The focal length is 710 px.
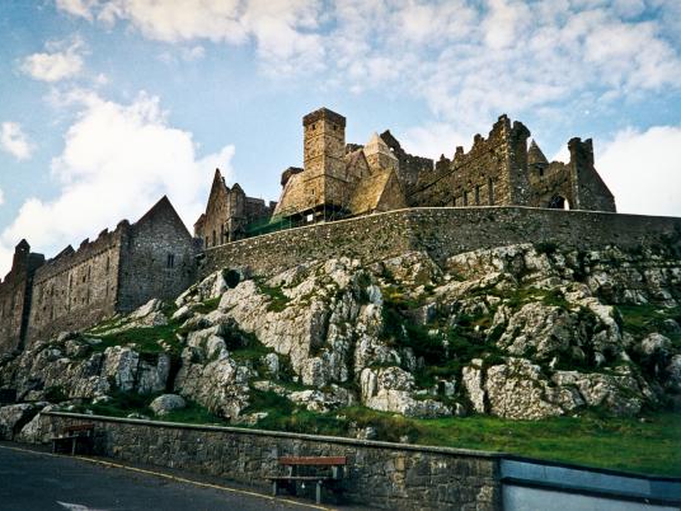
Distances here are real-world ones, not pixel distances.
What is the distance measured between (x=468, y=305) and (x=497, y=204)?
17452mm

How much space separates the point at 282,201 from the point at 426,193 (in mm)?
13359

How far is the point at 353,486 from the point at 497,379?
48.4 ft

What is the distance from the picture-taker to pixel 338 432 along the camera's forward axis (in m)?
27.4

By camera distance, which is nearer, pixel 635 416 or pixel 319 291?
pixel 635 416

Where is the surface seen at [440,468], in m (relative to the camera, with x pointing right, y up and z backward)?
(2.35, -5.01, -16.62)

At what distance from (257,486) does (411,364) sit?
15.2m

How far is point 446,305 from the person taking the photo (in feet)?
127

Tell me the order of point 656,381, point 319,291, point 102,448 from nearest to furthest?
point 102,448
point 656,381
point 319,291

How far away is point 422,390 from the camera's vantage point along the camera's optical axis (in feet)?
102

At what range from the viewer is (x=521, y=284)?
41.2m

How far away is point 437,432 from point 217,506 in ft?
38.7

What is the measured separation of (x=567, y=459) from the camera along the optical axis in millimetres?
21686

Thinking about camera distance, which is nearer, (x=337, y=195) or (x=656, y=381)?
(x=656, y=381)

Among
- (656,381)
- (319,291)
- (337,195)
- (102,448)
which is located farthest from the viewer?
(337,195)

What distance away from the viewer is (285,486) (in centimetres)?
1851

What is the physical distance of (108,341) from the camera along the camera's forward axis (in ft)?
130

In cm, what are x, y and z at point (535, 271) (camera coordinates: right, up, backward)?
(1198, -97, -4322)

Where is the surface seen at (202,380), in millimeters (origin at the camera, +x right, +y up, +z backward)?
(-6549, -5947, -33705)

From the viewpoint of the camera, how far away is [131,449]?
76.6 ft

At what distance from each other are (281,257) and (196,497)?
113ft

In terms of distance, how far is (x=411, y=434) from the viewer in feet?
86.4

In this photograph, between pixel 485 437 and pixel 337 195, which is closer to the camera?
pixel 485 437
